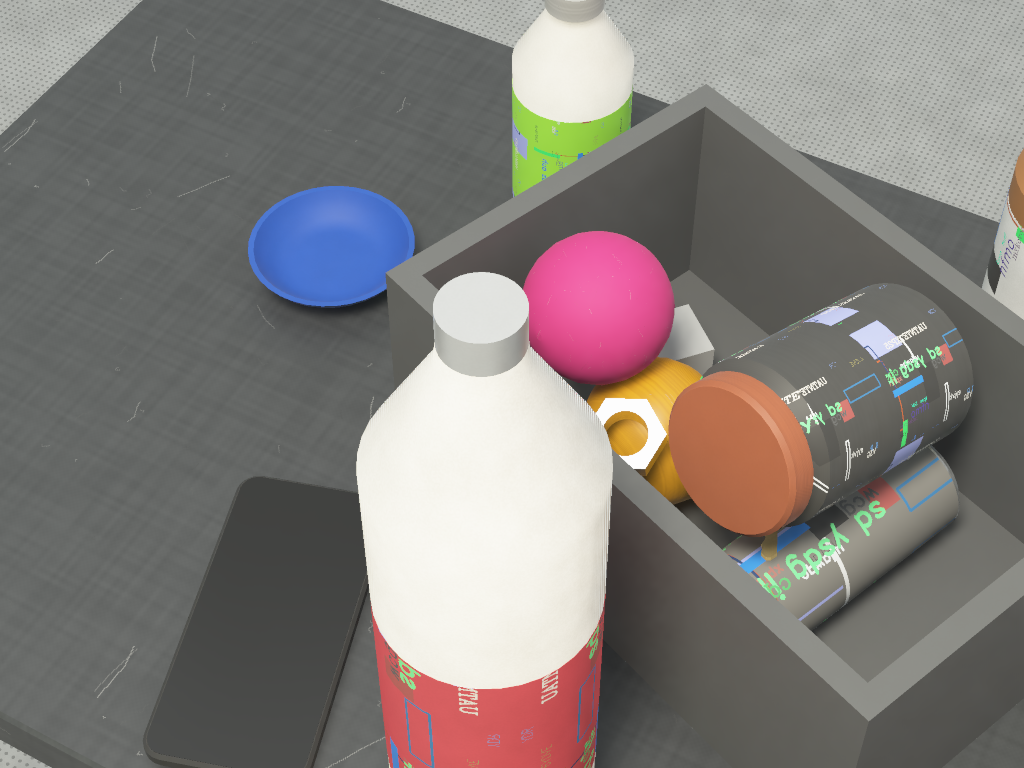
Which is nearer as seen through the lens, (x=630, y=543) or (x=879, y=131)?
(x=630, y=543)

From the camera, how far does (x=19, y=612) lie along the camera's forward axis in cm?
88.7

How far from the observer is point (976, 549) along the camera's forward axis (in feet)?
2.97

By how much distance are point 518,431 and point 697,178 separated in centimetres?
39.2

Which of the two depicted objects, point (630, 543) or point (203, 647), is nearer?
point (630, 543)

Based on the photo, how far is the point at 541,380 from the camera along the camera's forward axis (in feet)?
2.01

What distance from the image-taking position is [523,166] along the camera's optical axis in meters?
1.00

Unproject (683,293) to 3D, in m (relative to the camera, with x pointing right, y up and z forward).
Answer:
(0.091, 0.048, 1.010)

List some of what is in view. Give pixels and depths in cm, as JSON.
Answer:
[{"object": "bottle", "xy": [486, 546], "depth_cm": 61.9}, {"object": "ball", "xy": [598, 307], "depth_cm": 83.9}]

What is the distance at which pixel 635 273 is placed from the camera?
0.85 m

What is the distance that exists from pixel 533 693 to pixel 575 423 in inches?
4.65

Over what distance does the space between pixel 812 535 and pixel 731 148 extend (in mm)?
204

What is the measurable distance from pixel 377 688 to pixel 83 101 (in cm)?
43.9

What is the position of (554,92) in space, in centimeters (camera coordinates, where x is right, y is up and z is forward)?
(2.1, 14.6, 94.9)

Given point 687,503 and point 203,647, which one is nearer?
point 203,647

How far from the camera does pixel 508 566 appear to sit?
2.045 ft

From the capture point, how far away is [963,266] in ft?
3.37

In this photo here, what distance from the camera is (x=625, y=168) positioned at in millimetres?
918
